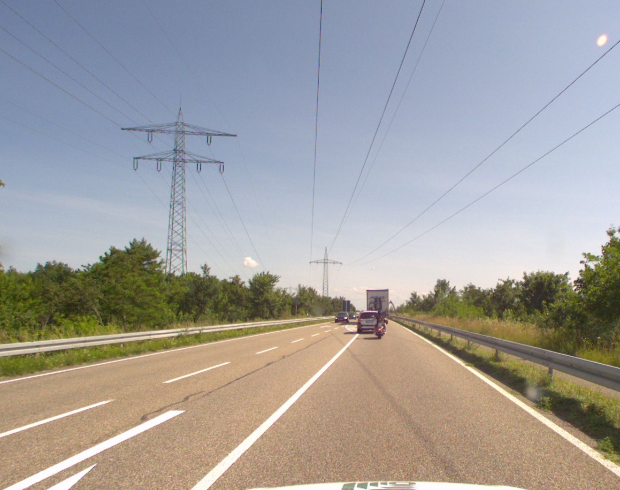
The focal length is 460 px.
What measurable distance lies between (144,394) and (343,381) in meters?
3.90

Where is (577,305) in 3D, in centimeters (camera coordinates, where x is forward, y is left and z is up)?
(1535, -981, -215)

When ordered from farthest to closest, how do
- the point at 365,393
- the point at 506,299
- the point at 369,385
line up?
the point at 506,299 > the point at 369,385 > the point at 365,393

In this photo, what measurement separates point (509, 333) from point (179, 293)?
29860mm

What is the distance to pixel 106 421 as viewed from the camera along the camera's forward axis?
6.57 m

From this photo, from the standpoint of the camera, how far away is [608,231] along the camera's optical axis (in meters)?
25.8

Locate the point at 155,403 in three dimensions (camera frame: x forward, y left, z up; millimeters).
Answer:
(7830, 2555, -2669)

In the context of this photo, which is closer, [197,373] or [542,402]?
[542,402]

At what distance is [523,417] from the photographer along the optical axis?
569 cm

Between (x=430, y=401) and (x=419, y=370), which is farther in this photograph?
(x=419, y=370)

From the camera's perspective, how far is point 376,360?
13.4 meters

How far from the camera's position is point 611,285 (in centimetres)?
1542

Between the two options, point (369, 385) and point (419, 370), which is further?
point (419, 370)

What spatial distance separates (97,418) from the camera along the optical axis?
6.82 m

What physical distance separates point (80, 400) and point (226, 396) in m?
2.47

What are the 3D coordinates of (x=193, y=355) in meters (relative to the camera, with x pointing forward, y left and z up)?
(16.76, 4.10, -3.98)

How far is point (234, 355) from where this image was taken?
16271 mm

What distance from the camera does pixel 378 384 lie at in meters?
9.13

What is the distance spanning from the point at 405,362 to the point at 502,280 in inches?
1830

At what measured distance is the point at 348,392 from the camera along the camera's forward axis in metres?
8.16

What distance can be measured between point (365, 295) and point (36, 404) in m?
45.5

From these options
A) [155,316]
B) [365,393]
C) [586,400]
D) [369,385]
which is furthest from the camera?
[155,316]

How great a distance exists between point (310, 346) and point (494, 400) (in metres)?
13.3
